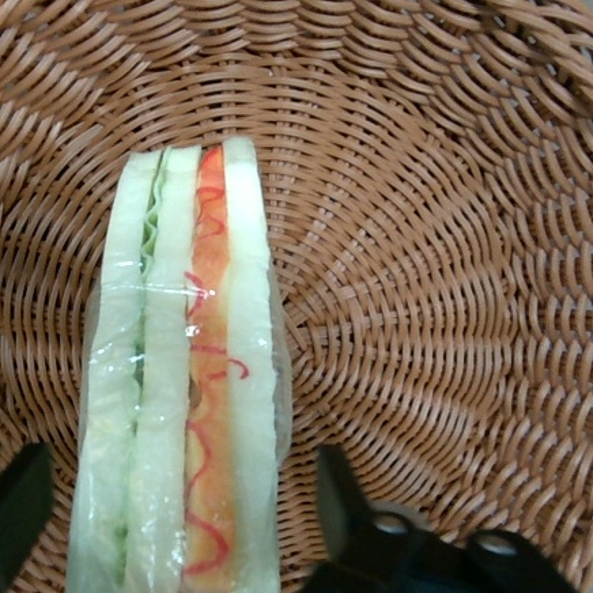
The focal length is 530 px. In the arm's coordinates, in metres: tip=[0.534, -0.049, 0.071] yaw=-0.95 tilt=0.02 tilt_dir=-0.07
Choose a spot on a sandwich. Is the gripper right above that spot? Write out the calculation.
Sandwich: pixel (191, 366)
Going straight down, the gripper lands at: (187, 460)
Error right in the image: about 0.003 m
Error up in the image: about 0.036 m
Image right, in the arm's axes = (cos(yaw), sin(yaw)) = (cos(-0.95), sin(-0.95)) = (0.582, -0.813)
Image up, in the arm's axes = (-sin(yaw), cos(yaw)) = (0.813, 0.582)
Move = error right * image right + error up * image up = 0.003 * (0.582, -0.813) + 0.036 * (0.813, 0.582) = (0.031, 0.019) m
Goal = tip + move = (0.534, -0.049) + (0.031, 0.019) = (0.565, -0.030) m
Length of the move = sqrt(0.031^2 + 0.019^2) = 0.036 m
Lined up (within 0.02 m)? 0.036 >= 0.02, so no
